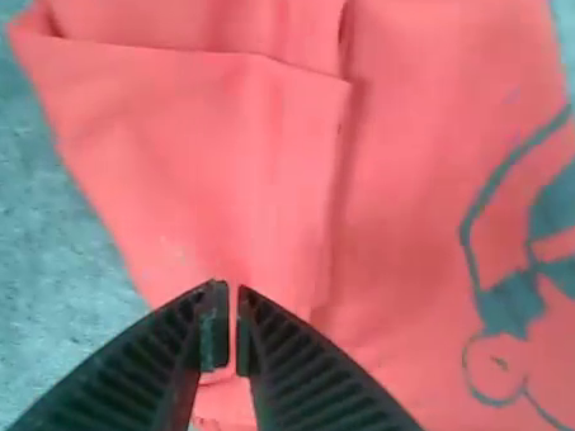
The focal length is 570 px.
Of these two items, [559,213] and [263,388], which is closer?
[263,388]

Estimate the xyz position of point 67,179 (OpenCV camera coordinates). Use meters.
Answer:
(-0.068, -0.011, 0.175)

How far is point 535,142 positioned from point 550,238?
0.034 meters

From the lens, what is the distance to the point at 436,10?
164mm

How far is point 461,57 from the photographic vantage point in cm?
16.9

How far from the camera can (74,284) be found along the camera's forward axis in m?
0.188

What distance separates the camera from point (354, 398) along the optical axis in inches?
3.78

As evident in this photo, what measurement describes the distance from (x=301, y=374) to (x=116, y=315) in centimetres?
10.9

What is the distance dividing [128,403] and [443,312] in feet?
0.415

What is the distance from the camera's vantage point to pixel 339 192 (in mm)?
172

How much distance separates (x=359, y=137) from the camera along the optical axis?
16.9 centimetres

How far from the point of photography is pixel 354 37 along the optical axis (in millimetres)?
162

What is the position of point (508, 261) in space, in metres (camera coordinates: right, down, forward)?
(0.073, 0.015, 0.194)

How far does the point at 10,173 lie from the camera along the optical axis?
6.81 inches

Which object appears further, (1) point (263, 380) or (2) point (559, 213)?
(2) point (559, 213)

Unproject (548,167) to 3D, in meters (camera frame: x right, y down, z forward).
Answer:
(0.082, -0.015, 0.184)

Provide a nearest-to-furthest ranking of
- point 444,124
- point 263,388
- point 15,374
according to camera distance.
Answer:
point 263,388
point 444,124
point 15,374

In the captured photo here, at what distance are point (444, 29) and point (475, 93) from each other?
0.021m

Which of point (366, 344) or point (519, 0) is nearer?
point (519, 0)

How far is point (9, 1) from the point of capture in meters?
0.156

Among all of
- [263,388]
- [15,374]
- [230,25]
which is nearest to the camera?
[263,388]

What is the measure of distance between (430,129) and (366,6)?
42 mm
